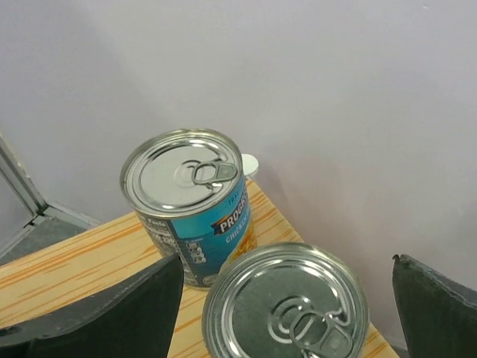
Lateral offset direction of the white corner cap relative to the TCP: left or right?
Answer:
Left
How far must the jaws travel forward to reach the level of the white corner cap?
Answer:
0.235 metres
Within 0.03 metres, is the end effector aimed at the whiter-lidded can near x=285, y=317? (yes/no)
Answer:
No
